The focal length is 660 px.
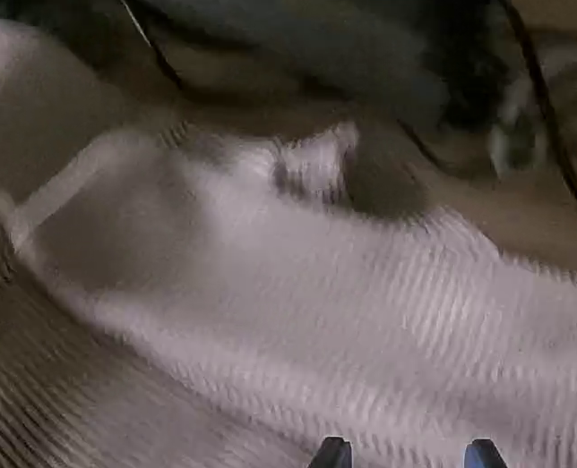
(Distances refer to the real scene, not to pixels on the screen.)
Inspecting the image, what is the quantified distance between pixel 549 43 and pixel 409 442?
0.213 metres

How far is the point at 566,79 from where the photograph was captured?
32.1cm

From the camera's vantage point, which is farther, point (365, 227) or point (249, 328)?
point (365, 227)

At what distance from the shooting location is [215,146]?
297mm

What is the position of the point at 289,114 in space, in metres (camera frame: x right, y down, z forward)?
(0.000, -0.065, 0.362)

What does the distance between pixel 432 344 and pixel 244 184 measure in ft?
0.338

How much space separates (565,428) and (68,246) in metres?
0.192

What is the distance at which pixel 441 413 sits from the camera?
0.216m

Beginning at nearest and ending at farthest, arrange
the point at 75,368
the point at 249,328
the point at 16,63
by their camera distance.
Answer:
the point at 75,368
the point at 249,328
the point at 16,63

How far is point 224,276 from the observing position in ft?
0.833

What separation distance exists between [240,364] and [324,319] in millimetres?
38

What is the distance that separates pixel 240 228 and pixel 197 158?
4.3 centimetres

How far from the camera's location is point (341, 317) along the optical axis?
0.246 meters

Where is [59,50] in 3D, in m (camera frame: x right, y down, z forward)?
(-0.107, -0.085, 0.290)

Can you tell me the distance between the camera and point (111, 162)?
28.3cm

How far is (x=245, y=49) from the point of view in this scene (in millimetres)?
402

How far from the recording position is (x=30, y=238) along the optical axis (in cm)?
24.0

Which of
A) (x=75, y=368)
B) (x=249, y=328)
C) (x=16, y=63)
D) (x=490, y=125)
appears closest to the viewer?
(x=75, y=368)

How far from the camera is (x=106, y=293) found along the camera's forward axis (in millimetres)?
235

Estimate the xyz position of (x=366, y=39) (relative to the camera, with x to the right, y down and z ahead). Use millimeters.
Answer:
(24, -64, 213)

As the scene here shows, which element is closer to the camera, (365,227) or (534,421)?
(534,421)

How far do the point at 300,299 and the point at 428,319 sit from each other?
0.048m
